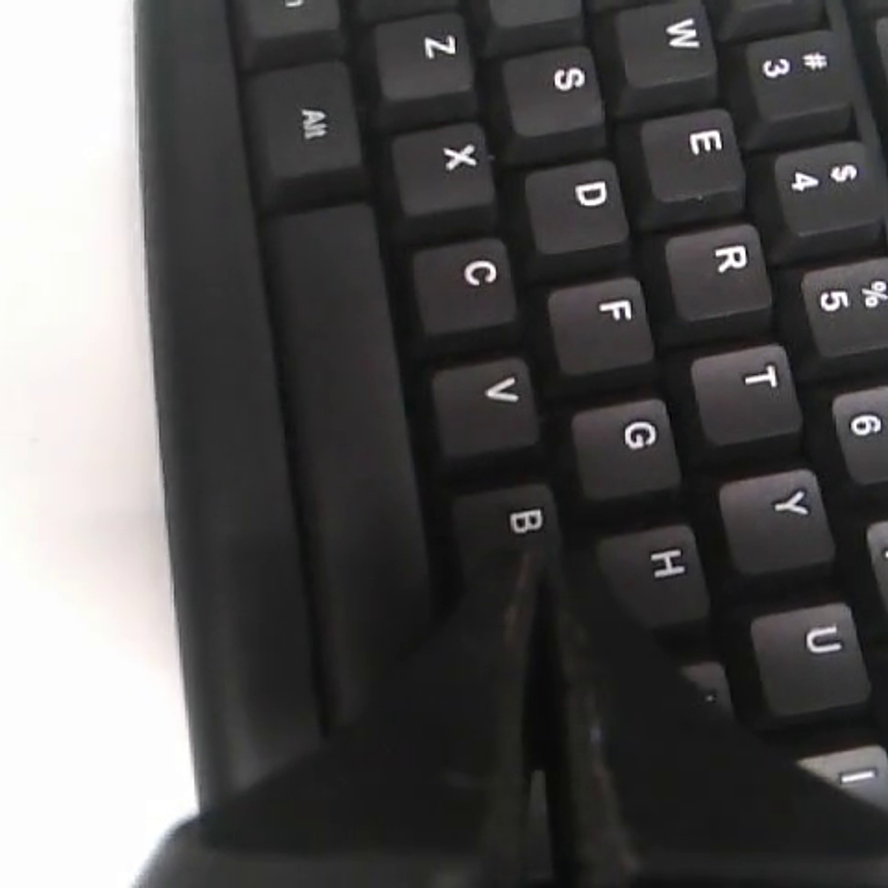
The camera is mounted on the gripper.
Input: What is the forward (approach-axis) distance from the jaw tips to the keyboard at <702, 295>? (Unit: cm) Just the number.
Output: 3.5
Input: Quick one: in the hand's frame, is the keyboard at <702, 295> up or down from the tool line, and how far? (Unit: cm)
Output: 4.1 up
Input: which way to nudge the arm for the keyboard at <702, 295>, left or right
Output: right
